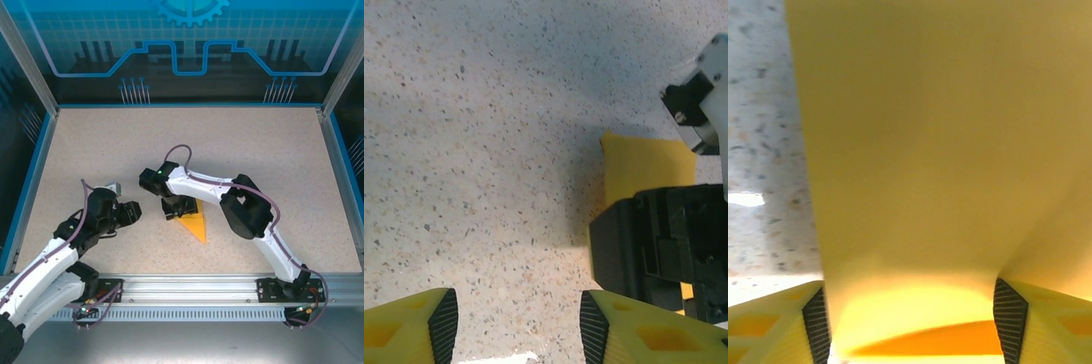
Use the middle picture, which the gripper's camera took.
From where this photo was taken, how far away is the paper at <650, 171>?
23 cm
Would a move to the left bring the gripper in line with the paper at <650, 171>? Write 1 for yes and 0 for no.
0
